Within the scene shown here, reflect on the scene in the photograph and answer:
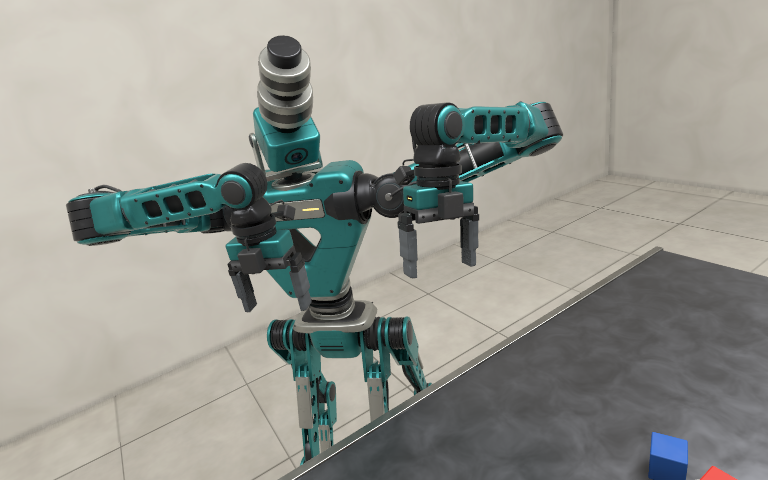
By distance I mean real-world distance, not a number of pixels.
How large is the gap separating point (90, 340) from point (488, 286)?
2231mm

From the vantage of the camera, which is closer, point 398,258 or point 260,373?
point 260,373

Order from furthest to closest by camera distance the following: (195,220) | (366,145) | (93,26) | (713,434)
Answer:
(366,145)
(93,26)
(195,220)
(713,434)

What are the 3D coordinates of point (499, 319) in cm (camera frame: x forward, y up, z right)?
(249.3, -44.0, 63.9)

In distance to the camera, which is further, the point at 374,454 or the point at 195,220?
the point at 195,220

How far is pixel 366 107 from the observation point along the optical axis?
281.5 cm

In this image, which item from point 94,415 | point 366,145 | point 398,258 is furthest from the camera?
point 398,258

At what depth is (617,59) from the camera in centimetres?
395.8

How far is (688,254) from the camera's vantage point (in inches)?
110.11

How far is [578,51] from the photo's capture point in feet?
12.271

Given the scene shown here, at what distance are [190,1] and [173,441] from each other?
206.6cm

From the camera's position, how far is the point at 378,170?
297.5cm

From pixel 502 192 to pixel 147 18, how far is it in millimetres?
2670

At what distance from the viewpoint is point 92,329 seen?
2289mm

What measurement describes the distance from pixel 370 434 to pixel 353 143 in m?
2.254

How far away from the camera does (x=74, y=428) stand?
223.5cm

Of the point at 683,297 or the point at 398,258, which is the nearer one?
the point at 683,297

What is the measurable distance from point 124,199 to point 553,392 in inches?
31.29

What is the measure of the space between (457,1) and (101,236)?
2887mm

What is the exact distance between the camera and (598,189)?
4.077 meters

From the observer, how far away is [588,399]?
780 millimetres

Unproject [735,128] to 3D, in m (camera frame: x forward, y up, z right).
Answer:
(3.403, 0.842, 2.655)

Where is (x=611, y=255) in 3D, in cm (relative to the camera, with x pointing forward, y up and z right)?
(294.1, -10.1, 148.6)
